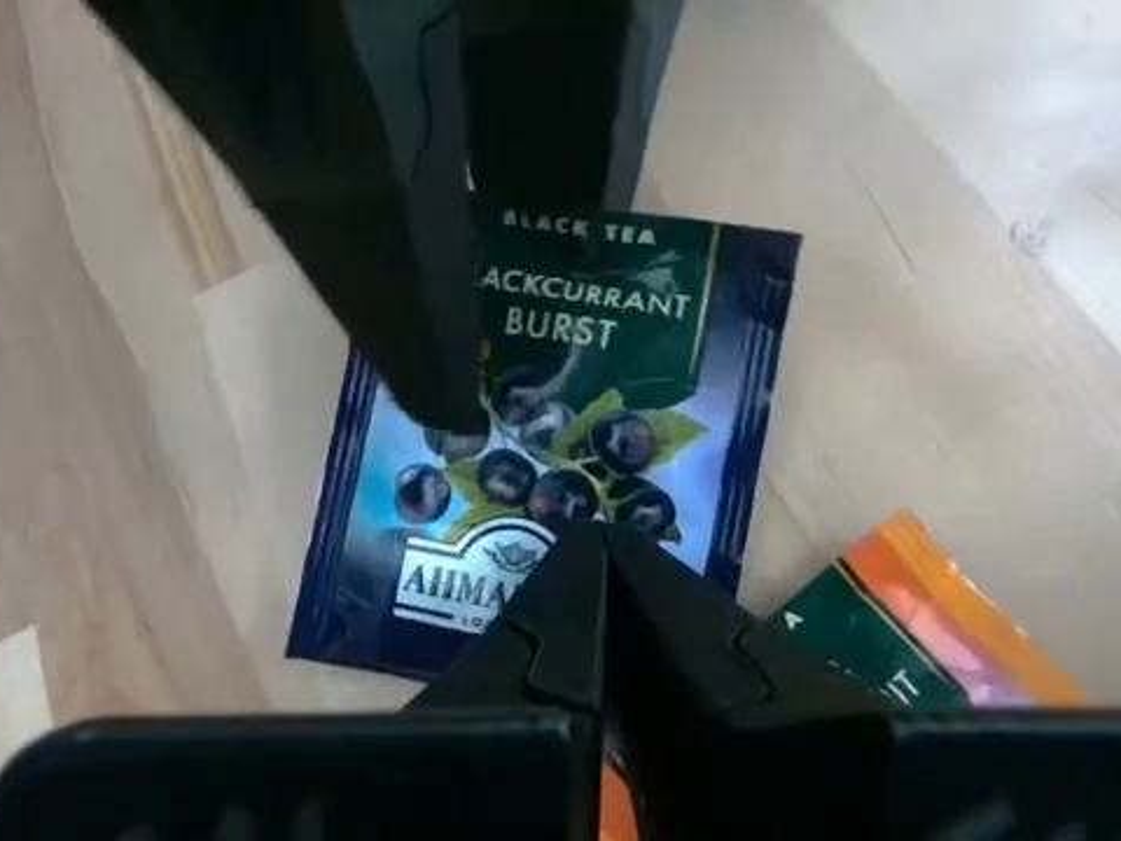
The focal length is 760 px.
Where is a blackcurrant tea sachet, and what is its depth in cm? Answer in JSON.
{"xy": [636, 302], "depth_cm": 12.3}
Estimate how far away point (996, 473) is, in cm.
11.1
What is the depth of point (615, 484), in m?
0.119
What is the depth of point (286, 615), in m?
0.122
